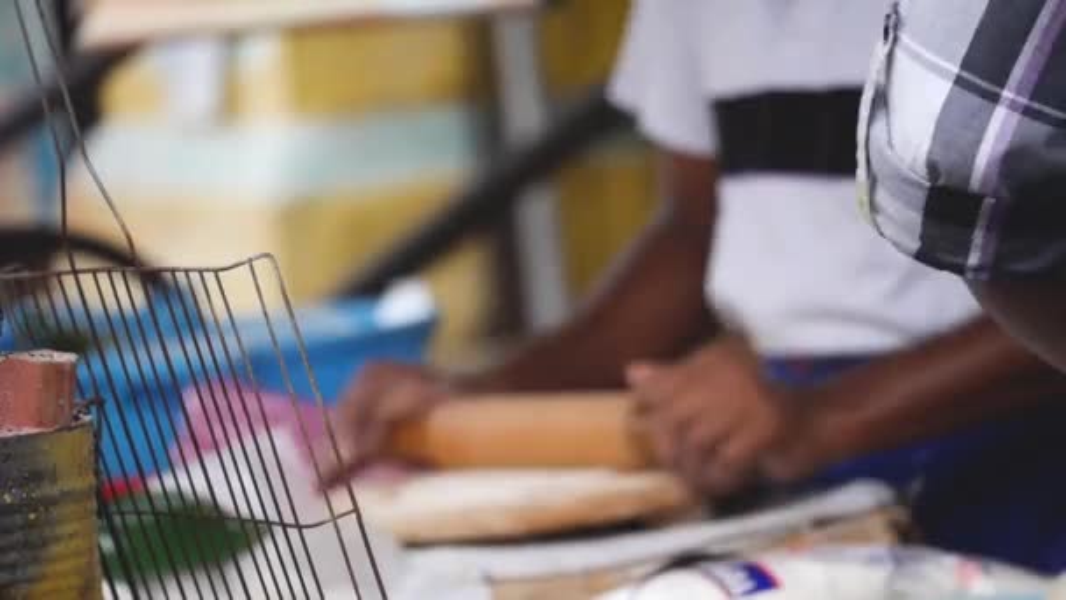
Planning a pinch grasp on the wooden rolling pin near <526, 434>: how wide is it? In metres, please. 0.048 metres
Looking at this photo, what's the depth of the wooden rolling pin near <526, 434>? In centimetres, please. 174.5 centimetres
